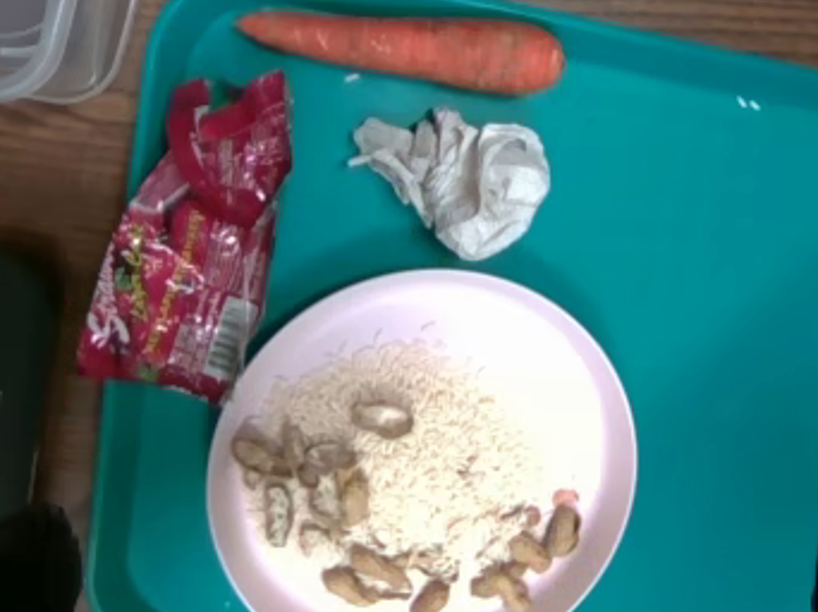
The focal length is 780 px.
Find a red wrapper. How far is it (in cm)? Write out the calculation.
Position in the image: (178, 302)
Edge pixels: (155, 380), (239, 94)
Size in the image = √((239 − 155)² + (380 − 94)²) = 298 px
Real size ≈ 11.6 cm
Depth = focal length × real size ÷ size in the image = 780 × 11.6 ÷ 298 = 30.4 cm
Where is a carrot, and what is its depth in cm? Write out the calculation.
Position in the image: (498, 56)
Edge pixels: (246, 34), (563, 62)
Size in the image = √((563 − 246)² + (62 − 34)²) = 318 px
Real size ≈ 12.5 cm
Depth = focal length × real size ÷ size in the image = 780 × 12.5 ÷ 318 = 30.7 cm
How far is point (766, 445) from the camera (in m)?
0.38
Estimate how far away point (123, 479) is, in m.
0.32
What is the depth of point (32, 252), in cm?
31.2
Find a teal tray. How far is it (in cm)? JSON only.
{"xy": [678, 247], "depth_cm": 36.1}
